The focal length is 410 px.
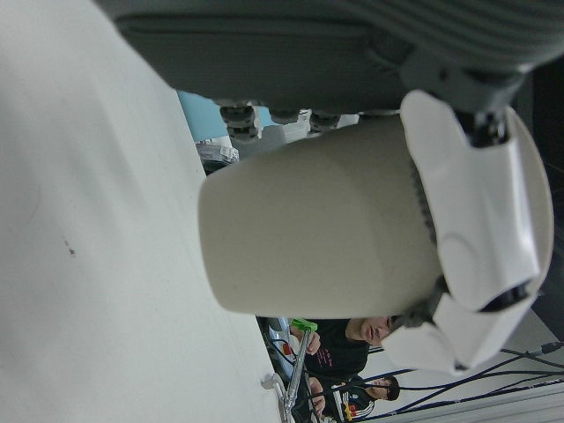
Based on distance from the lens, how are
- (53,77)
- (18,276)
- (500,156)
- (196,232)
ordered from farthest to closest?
(196,232)
(53,77)
(18,276)
(500,156)

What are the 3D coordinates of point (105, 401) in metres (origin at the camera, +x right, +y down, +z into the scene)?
(-0.099, 0.107, 0.226)

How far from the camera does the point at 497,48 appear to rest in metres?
0.057

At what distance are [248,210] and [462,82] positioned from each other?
0.231 feet

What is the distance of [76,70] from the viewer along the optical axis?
279 mm

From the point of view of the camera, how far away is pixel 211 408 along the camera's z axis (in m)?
0.374

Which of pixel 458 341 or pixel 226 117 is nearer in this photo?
pixel 458 341

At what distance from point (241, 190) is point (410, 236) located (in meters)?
0.051

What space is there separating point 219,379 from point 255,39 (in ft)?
1.310

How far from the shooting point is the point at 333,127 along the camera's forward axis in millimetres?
156

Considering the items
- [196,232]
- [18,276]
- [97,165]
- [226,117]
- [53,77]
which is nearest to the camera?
[226,117]

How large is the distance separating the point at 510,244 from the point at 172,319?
0.997 ft

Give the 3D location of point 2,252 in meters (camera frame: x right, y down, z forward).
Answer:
(-0.125, 0.019, 0.180)

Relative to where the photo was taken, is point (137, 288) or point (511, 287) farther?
point (137, 288)

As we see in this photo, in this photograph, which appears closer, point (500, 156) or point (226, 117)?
point (500, 156)

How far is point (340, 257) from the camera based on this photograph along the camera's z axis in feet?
0.361

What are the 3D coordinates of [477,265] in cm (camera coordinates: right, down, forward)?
(3.8, 1.1, 7.9)

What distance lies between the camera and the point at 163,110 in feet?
1.422

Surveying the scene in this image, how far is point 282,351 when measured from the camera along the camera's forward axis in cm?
99.3

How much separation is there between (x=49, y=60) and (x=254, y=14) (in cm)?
23.5

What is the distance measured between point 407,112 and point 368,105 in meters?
0.018

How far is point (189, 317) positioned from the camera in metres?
0.370

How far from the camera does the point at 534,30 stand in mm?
56
